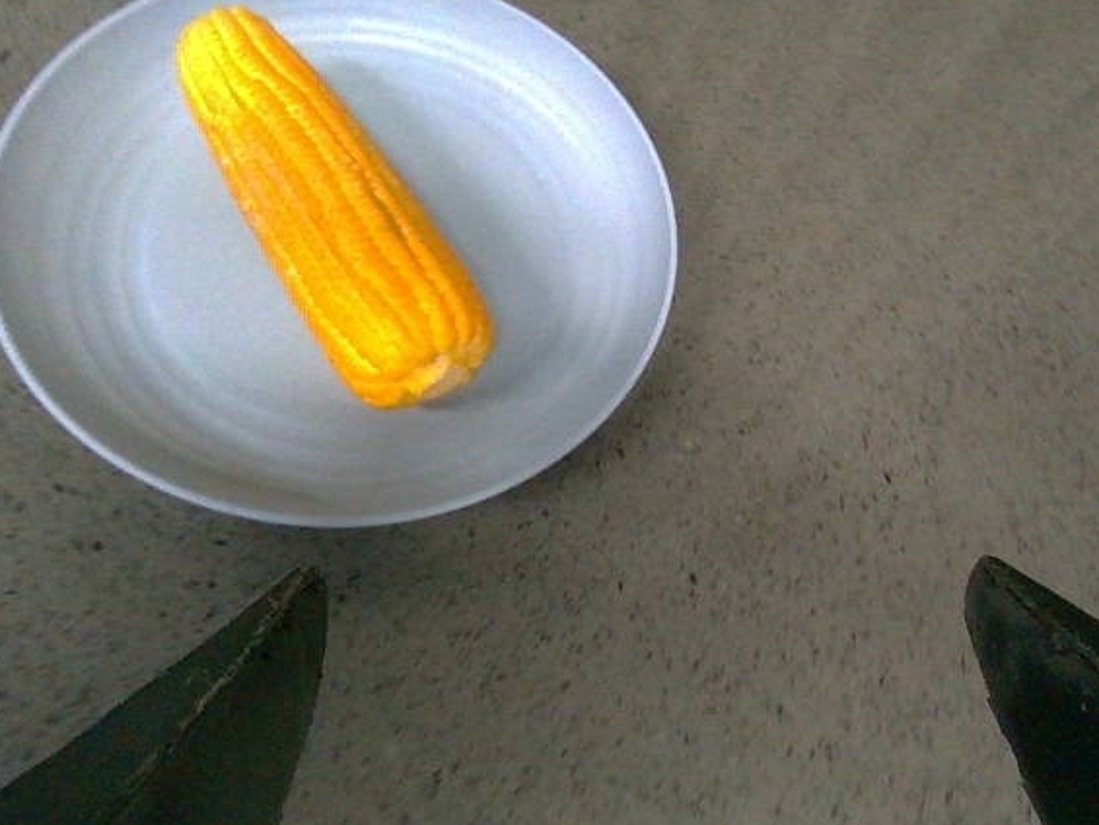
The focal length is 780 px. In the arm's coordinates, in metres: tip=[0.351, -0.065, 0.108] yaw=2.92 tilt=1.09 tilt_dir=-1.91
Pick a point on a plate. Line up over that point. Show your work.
Plate: at (144, 320)
Spot straight below the gripper: (490, 746)
Gap right in the image ~ -0.123 m
Gap up in the image ~ 0.120 m
Image right, in the arm's axes = (cos(yaw), sin(yaw)) = (cos(2.92), sin(2.92)) = (-0.976, 0.220)
Image up, in the arm's axes = (-sin(yaw), cos(yaw)) = (-0.220, -0.976)
Move = gap right * image right + gap up * image up = -0.123 * (-0.976, 0.220) + 0.120 * (-0.220, -0.976) = (0.094, -0.144) m
Target = tip + move = (0.351, -0.065) + (0.094, -0.144) = (0.445, -0.209) m
Length of the move = sqrt(0.094**2 + (-0.144)**2) = 0.172 m
Lined up before the move (within 0.02 m)? 0.172 >= 0.02, so no
